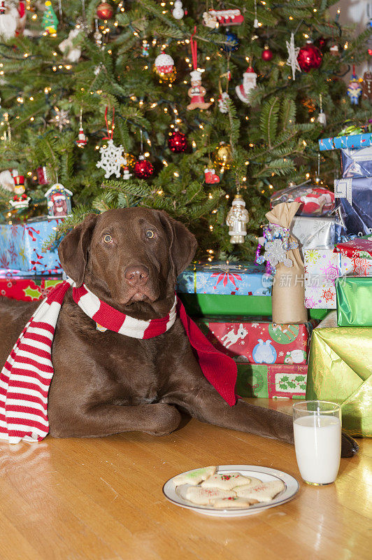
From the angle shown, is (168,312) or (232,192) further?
(232,192)

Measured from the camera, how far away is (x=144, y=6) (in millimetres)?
3439

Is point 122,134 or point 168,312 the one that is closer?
point 168,312

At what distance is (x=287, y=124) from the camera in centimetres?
381

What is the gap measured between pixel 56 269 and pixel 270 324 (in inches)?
55.2

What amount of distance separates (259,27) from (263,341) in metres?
2.62

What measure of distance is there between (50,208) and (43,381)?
1387 millimetres

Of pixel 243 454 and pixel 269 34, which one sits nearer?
pixel 243 454

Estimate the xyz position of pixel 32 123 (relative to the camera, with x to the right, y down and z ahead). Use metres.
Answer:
(-1.11, -1.13, 4.21)

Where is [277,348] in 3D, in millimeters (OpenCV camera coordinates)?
(457, 343, 2902)

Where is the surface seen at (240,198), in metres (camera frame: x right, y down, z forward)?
(0.33, -0.49, 3.54)

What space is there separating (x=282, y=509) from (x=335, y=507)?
0.52 ft

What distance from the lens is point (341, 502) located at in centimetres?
174

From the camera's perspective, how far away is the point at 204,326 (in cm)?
302

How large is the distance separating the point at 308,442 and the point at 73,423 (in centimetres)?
103

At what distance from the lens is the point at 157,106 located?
3959mm

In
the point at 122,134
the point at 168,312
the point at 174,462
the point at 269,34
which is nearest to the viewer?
the point at 174,462

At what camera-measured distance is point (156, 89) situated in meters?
3.66

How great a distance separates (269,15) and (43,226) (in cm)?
196

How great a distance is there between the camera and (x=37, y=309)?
2744mm

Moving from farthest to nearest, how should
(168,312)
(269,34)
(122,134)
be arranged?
(269,34) → (122,134) → (168,312)

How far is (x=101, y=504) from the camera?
1806 mm

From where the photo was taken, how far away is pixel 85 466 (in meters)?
2.15
